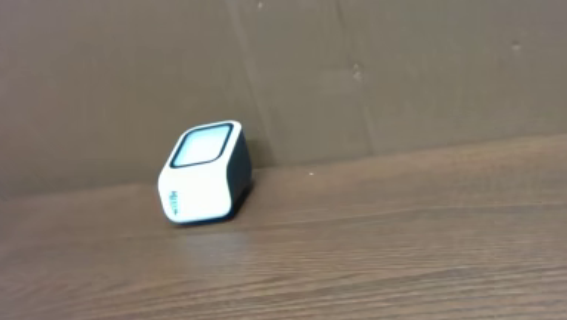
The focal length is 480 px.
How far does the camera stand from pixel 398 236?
0.46 metres

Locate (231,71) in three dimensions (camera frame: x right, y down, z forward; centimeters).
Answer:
(-6.8, -12.0, 68.2)

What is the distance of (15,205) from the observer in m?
0.90

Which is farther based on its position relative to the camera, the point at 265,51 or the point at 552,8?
the point at 265,51

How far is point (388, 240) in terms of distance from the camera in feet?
1.49

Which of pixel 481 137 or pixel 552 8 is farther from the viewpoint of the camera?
pixel 481 137

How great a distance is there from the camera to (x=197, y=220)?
59.9cm

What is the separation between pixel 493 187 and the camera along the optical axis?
487 mm

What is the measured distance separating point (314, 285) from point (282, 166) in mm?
307

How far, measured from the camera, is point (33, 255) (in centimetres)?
66.6

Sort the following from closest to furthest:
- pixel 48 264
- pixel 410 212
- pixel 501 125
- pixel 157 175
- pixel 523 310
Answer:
pixel 523 310 → pixel 410 212 → pixel 501 125 → pixel 48 264 → pixel 157 175

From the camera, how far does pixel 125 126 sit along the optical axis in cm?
79.2

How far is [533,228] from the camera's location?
1.321ft

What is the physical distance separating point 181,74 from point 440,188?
1.318ft

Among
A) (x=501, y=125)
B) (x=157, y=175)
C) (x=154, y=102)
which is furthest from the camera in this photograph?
(x=157, y=175)

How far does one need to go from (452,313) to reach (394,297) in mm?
51

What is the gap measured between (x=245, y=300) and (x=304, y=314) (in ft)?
0.23

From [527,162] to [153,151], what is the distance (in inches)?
21.85

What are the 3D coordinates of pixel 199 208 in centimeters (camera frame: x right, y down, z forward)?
(-9.8, 5.8, 59.1)

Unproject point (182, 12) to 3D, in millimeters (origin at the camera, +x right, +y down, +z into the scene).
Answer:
(-130, -195, 669)

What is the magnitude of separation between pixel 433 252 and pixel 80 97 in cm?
61.5

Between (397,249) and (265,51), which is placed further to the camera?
(265,51)

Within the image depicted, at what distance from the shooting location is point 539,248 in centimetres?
37.7
